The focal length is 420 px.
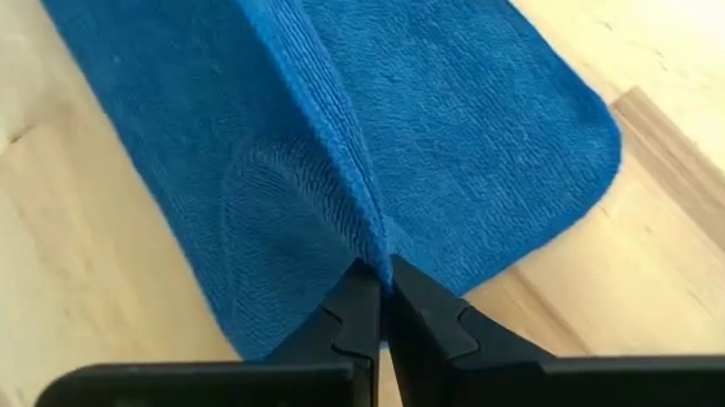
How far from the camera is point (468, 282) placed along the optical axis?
0.492 ft

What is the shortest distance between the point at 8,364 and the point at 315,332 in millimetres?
176

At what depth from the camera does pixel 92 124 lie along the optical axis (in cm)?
17.2

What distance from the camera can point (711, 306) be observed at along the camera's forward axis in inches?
5.72

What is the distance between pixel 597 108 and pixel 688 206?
0.05m

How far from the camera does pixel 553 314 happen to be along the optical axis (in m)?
0.15

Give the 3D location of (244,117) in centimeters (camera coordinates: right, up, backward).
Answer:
(-4.6, 3.3, -15.9)

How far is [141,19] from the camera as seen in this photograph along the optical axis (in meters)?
0.17

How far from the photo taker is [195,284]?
16.2cm

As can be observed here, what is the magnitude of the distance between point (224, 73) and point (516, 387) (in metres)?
0.15

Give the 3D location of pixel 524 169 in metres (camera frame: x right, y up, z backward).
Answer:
(0.058, 0.012, -0.152)

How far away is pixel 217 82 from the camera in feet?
0.53

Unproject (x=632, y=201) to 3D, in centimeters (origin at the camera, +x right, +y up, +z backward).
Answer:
(9.6, 0.1, -15.1)

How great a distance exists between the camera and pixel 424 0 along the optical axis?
0.530 feet

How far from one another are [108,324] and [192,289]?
38 millimetres

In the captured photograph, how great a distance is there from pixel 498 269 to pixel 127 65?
0.553ft

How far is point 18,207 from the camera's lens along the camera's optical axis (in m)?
0.17

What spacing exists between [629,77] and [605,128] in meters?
0.02
